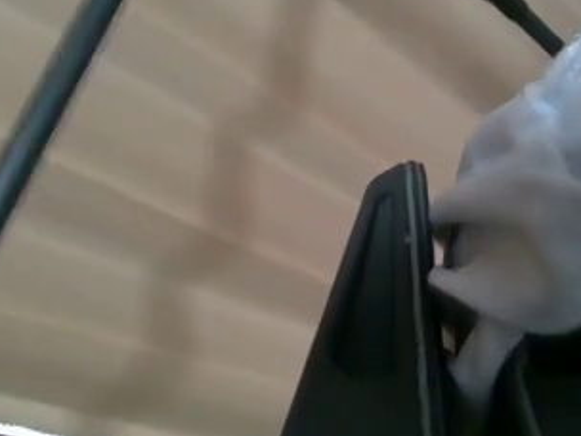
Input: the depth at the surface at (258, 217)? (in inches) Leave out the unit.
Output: 31.7
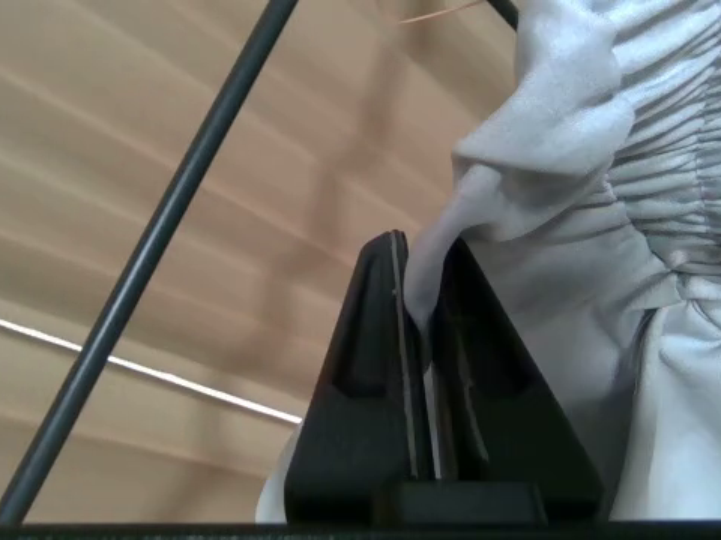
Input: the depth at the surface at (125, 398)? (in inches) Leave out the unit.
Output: 26.5
